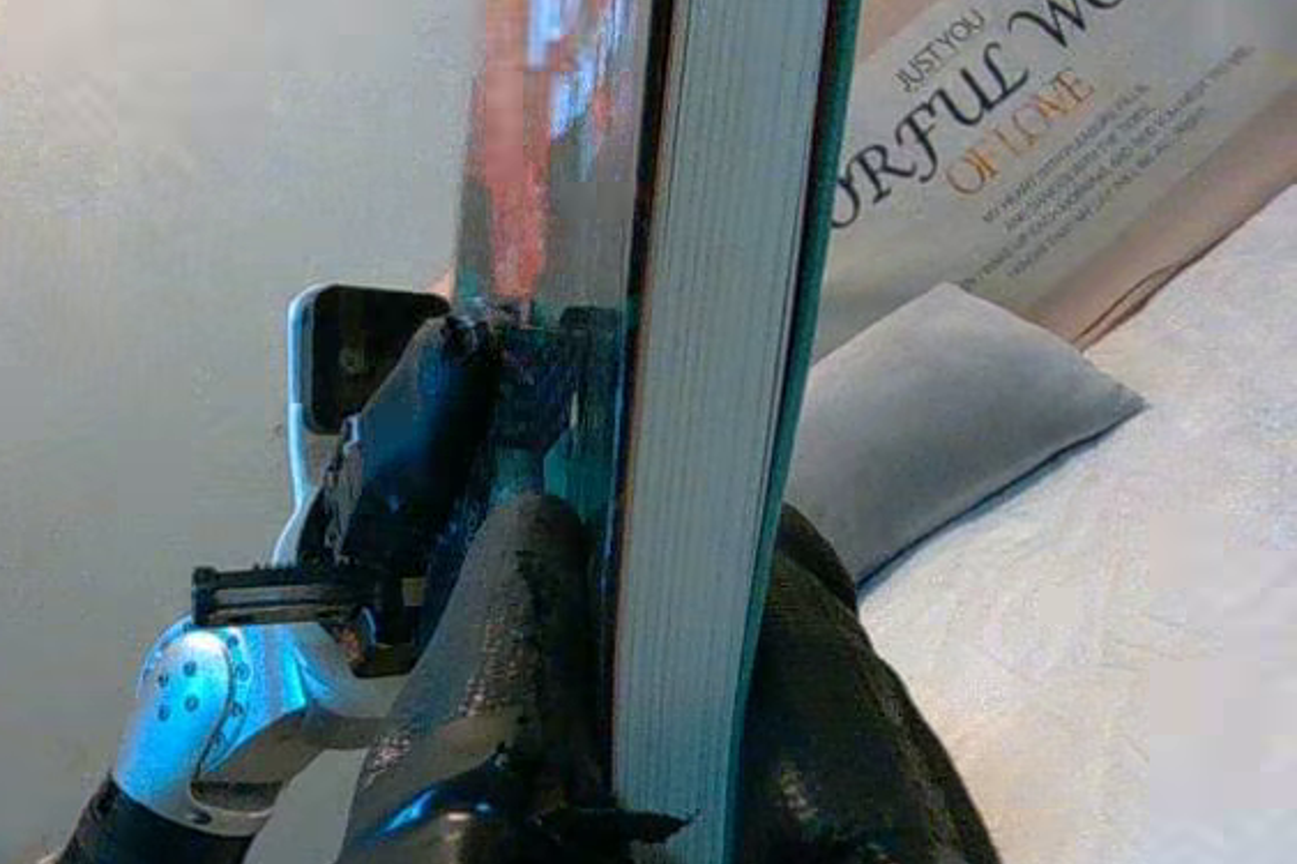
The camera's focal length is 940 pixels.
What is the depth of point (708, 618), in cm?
6.5
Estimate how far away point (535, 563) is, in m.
0.075
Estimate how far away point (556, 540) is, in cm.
7.8
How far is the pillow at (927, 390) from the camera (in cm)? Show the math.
True size: about 17.6 cm
Edges: (884, 318), (990, 493)
Size in the image = sqrt((990 - 884)^2 + (493 - 318)^2) = 205 px
Depth = focal length * true size / size in the image = 940 * 17.6 / 205 = 80.7 cm
